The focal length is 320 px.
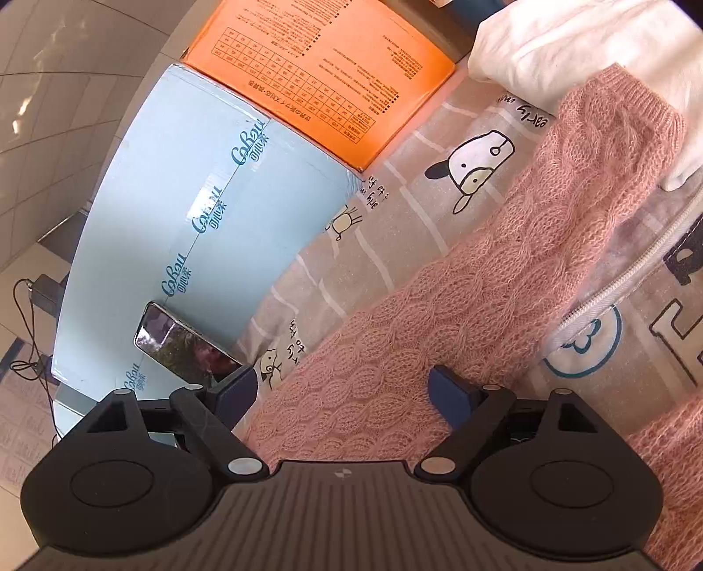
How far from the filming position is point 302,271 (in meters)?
0.351

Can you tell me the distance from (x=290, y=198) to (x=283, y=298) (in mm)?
112

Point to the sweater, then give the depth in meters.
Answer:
[483, 286], 0.142 meters

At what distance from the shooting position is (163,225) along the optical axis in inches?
12.96

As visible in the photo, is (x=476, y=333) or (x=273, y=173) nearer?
(x=476, y=333)

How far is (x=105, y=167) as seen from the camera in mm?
3275

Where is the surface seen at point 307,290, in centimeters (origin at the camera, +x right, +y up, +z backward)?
(-3.3, 0.2, -34.1)

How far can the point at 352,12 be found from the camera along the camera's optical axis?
0.917 ft

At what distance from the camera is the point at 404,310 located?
18.1 centimetres

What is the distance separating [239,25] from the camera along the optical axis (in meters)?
0.280

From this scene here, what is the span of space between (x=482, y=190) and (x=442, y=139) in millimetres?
121

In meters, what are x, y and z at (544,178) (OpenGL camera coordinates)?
(0.098, 0.055, -0.129)

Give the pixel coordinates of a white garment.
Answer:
(592, 48)

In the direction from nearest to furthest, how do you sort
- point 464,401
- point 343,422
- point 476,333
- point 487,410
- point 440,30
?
point 487,410 < point 464,401 < point 476,333 < point 343,422 < point 440,30

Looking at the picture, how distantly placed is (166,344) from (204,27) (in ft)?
1.303

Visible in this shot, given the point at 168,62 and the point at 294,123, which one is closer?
the point at 294,123

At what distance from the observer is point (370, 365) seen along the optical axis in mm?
186

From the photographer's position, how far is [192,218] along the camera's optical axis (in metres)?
0.336

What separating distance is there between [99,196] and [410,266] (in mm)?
347

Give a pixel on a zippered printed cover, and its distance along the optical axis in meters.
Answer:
[615,299], 0.091 meters
